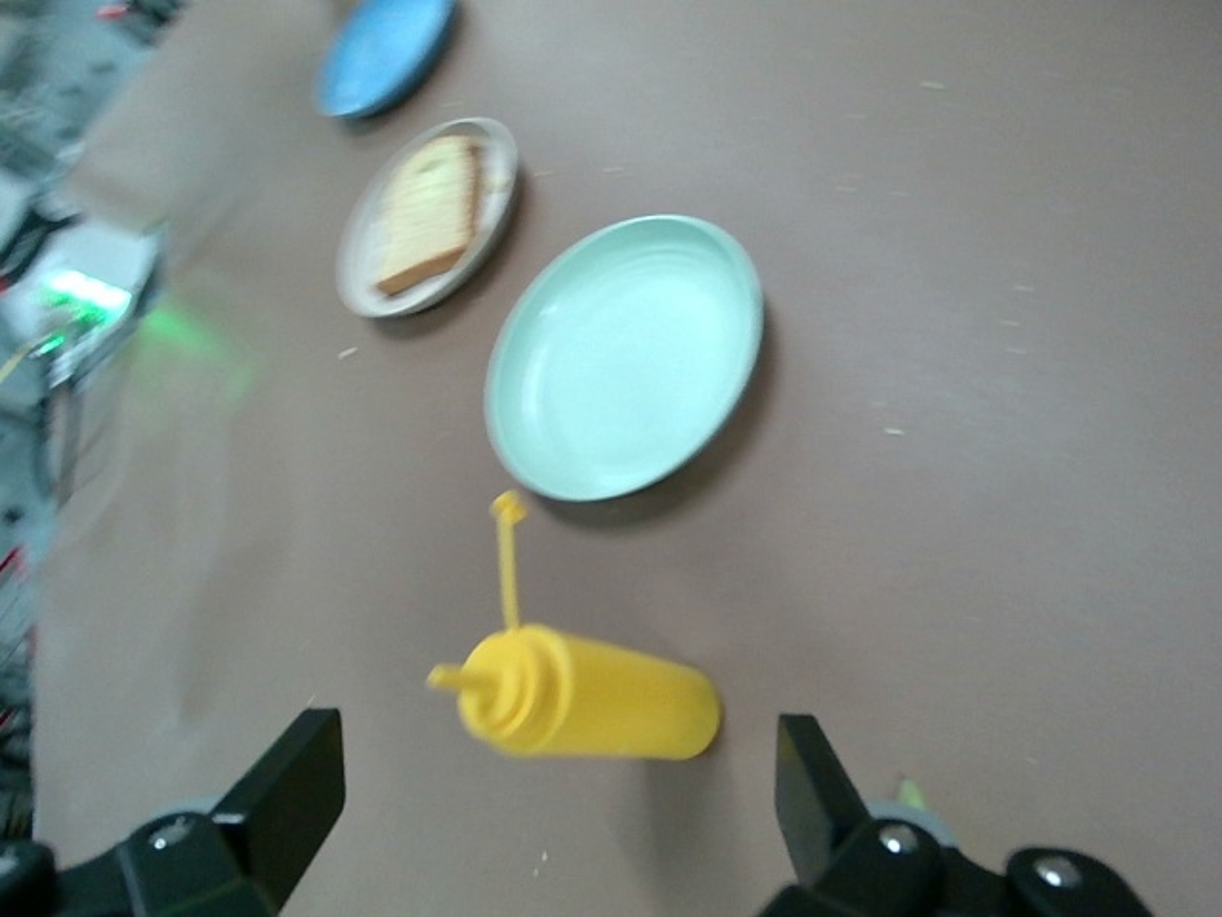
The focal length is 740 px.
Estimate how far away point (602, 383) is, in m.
0.494
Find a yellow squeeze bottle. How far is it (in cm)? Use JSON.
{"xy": [541, 688], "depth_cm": 26.7}
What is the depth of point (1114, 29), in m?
0.392
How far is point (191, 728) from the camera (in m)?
0.609
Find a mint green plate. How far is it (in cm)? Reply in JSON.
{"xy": [625, 352], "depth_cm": 49.2}
